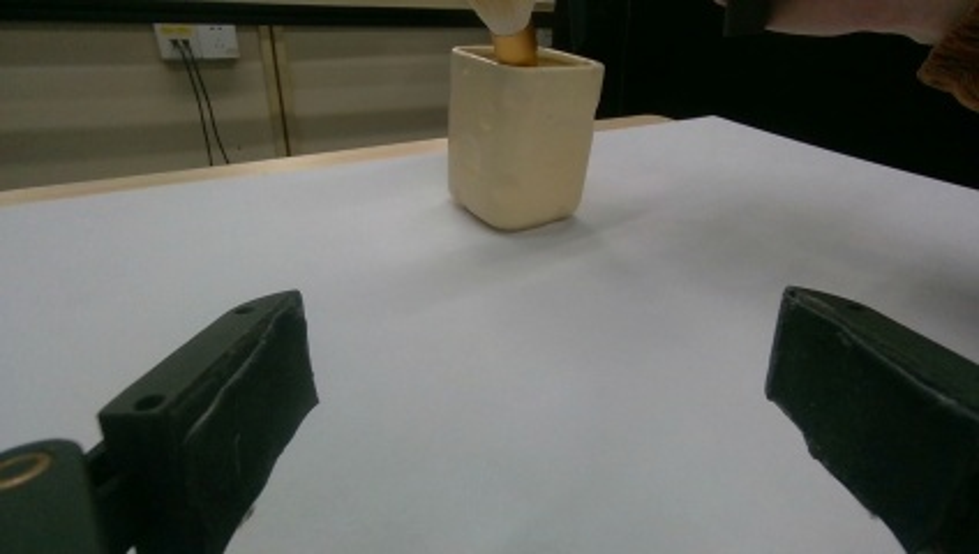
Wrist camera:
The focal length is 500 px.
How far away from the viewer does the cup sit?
roughly 30.9 centimeters
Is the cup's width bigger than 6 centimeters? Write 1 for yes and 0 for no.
1
